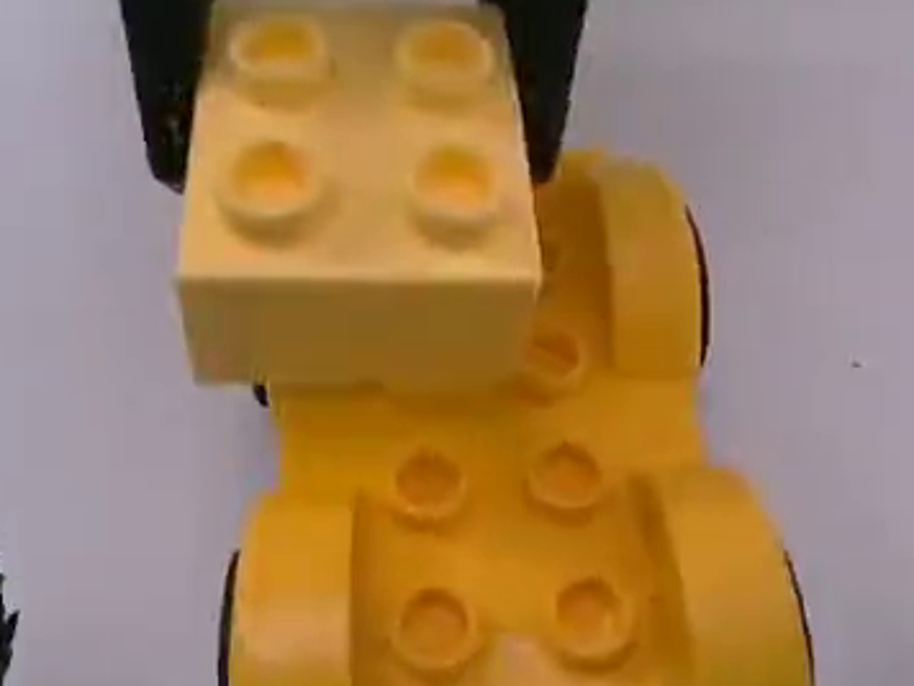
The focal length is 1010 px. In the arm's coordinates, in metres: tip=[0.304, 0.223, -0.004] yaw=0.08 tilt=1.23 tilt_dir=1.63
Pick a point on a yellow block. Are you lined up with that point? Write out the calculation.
Yellow block: pixel (507, 592)
Where the gripper would land if it went straight down: (481, 607)
Offset right in the image ≈ 0.003 m
Offset up in the image ≈ 0.002 m
Image right, in the arm's axes = (cos(yaw), sin(yaw)) = (cos(0.08), sin(0.08)) = (0.997, 0.080)
Image up, in the arm's axes = (-sin(yaw), cos(yaw)) = (-0.080, 0.997)
Move = offset right · image right + offset up · image up = 0.003 · (0.997, 0.080) + 0.002 · (-0.080, 0.997) = (0.003, 0.002) m
New position = tip + move = (0.304, 0.223) + (0.003, 0.002) = (0.307, 0.225) m
Distance to move = √(0.003² + 0.002²) = 0.004 m
Lined up (within 0.02 m)? 0.004 < 0.02, so yes
